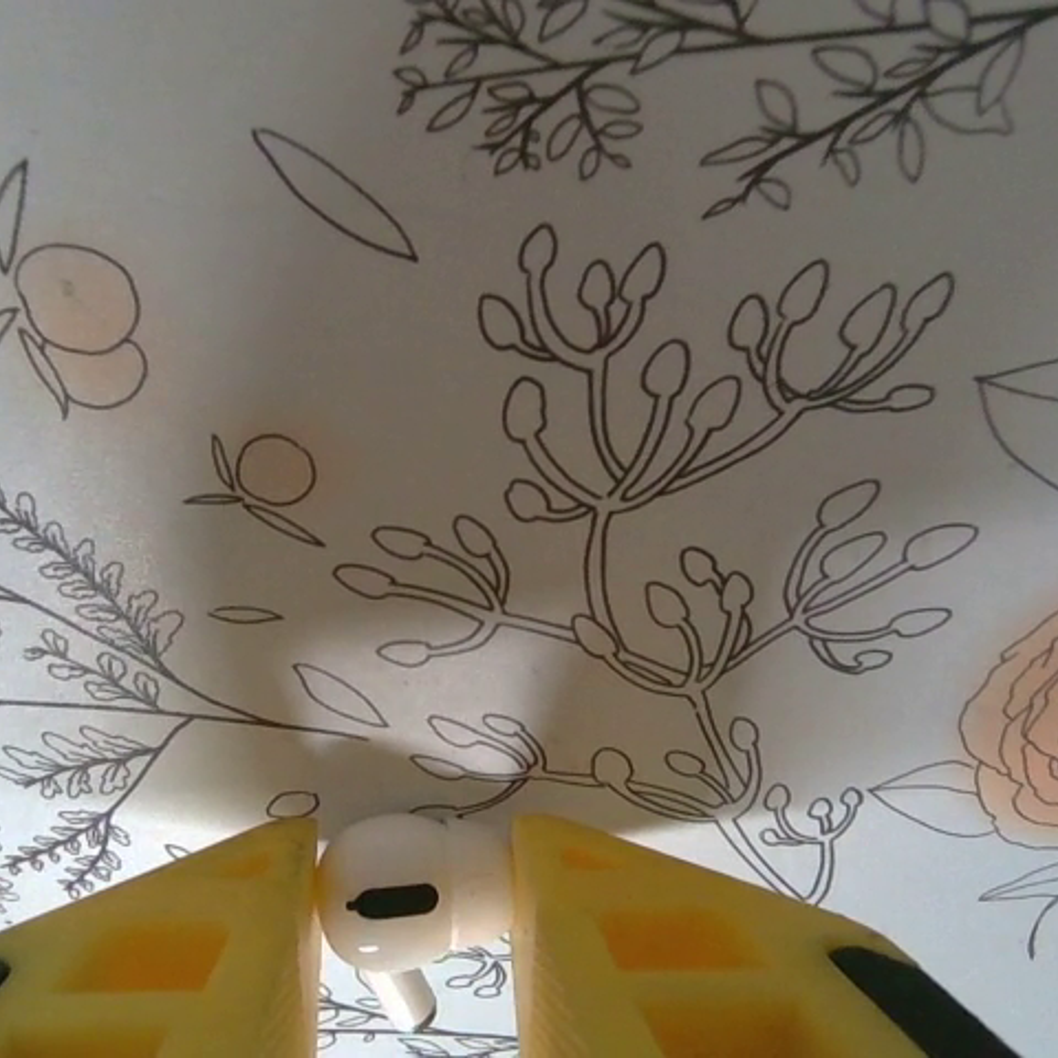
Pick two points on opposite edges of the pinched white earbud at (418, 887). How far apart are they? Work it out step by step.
True span ≈ 1.9 cm
Edge pixels: (354, 964), (473, 822)
Span in pixels = sqrt((473 - 354)^2 + (964 - 822)^2) = 185 px
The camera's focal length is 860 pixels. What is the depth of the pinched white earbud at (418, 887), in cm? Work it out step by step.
Distance from the camera = focal length * true span / span in pixels = 860 * 1.9 / 185 = 8.8 cm
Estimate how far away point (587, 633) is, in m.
0.081
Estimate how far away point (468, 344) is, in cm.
6.7
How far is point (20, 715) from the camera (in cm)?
9.0
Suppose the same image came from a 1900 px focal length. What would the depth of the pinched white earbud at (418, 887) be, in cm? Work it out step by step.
Distance from the camera = focal length * true span / span in pixels = 1900 * 1.9 / 185 = 19.5 cm
